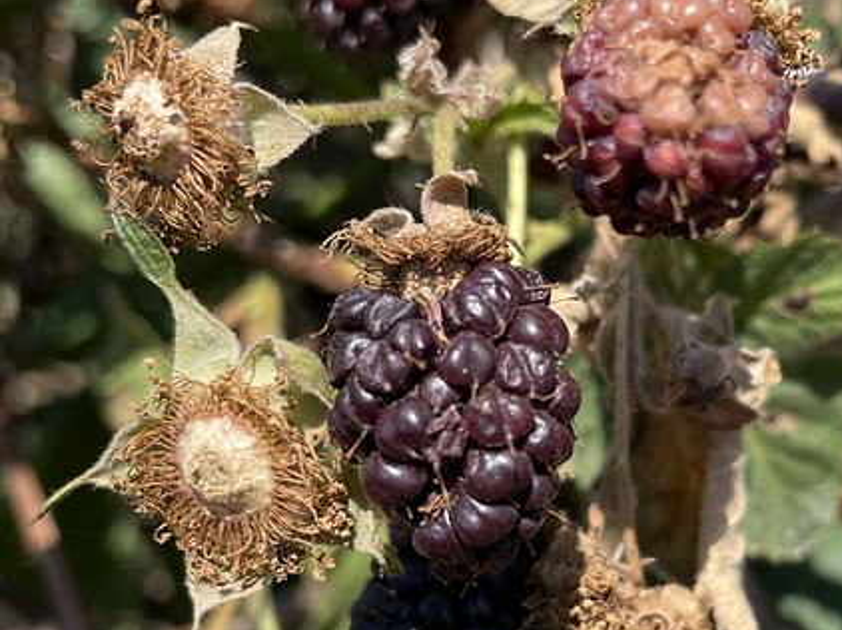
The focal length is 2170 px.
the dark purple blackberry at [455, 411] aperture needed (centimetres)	2
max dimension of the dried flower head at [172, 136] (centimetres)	2
